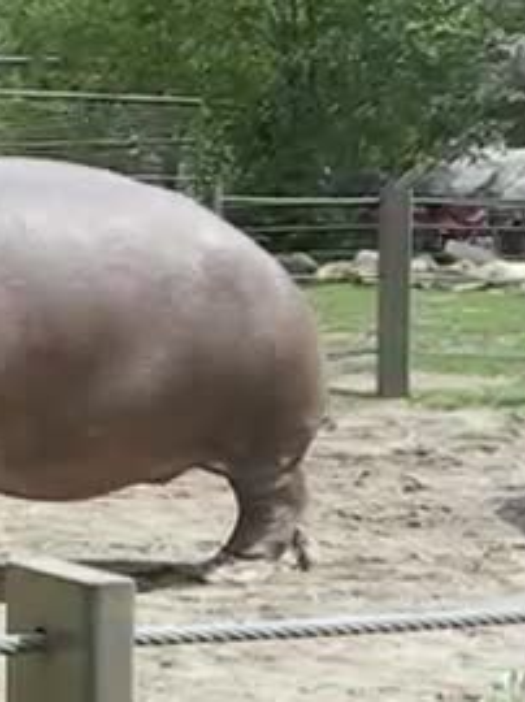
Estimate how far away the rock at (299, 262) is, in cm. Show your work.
Endpoints: (280, 263), (318, 263)
Actual size ≈ 29.7 cm
Apparent size = 318 - 280 = 38 px
Focal length ≈ 2610 px
Depth = focal length × actual size / apparent size = 2610 × 29.7 / 38 = 2039.9 cm
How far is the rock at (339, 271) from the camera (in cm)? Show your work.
Endpoints: (313, 275), (359, 275)
Actual size ≈ 35.4 cm
Apparent size = 359 - 313 = 46 px
Depth = focal length × actual size / apparent size = 2610 × 35.4 / 46 = 2008.6 cm
